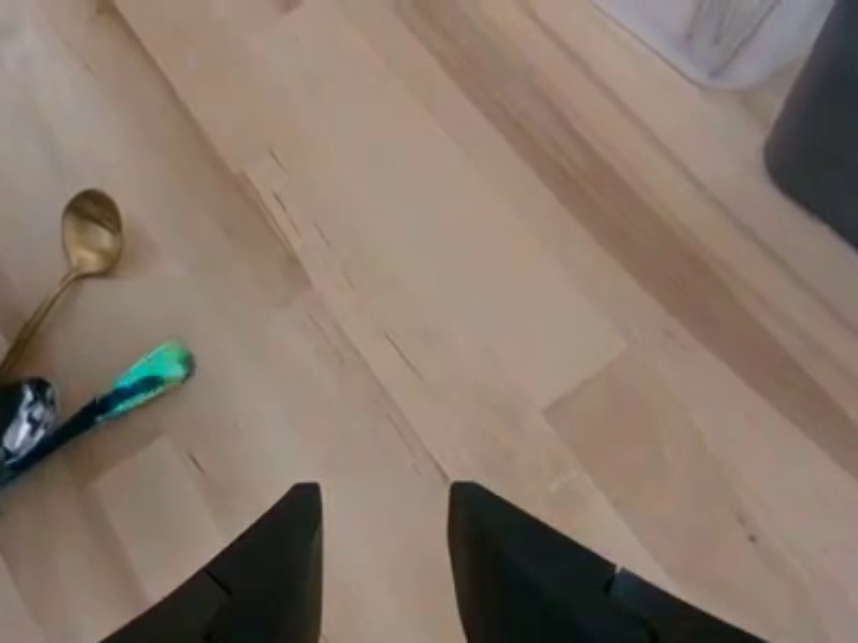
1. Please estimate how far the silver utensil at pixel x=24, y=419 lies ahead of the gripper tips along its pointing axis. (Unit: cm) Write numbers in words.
nineteen centimetres
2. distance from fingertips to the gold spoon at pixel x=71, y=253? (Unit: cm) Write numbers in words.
twenty-eight centimetres
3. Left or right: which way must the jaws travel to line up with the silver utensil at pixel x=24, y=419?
left
